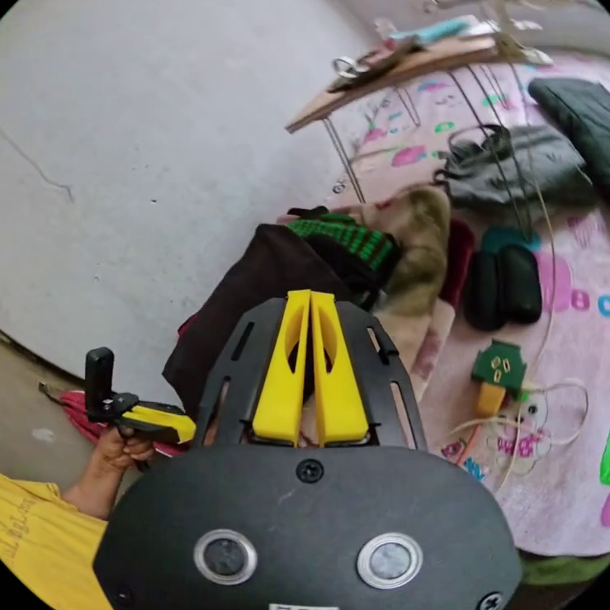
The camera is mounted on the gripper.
**how far away is the spot at 104,194 from the spot at 236,130
Measure in centimeters. Round it.**
Approx. 53 cm.

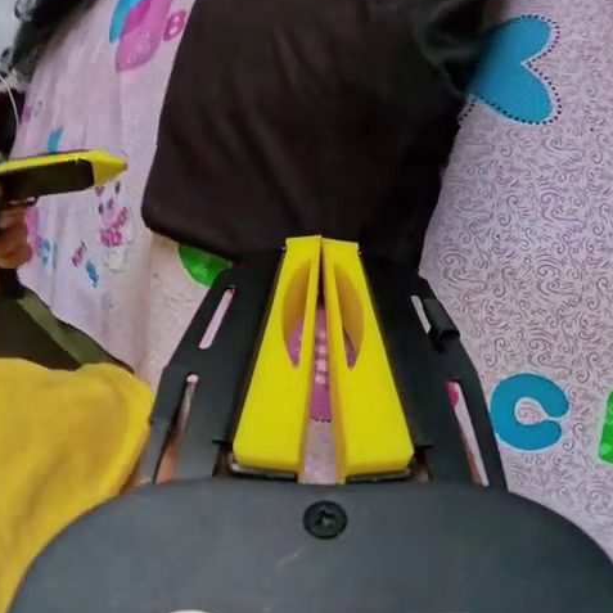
**how far away is the spot at 451,179 from the spot at 166,343
Measure in centimeters. Round it.**
Approx. 34 cm.

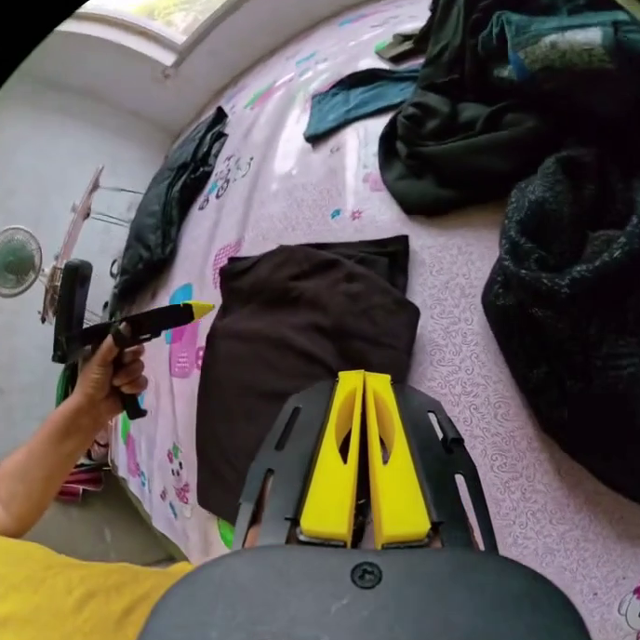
**how far away is the spot at 306,208 from the spot at 260,160
Measure in centimeters. Round it.**
Approx. 32 cm.

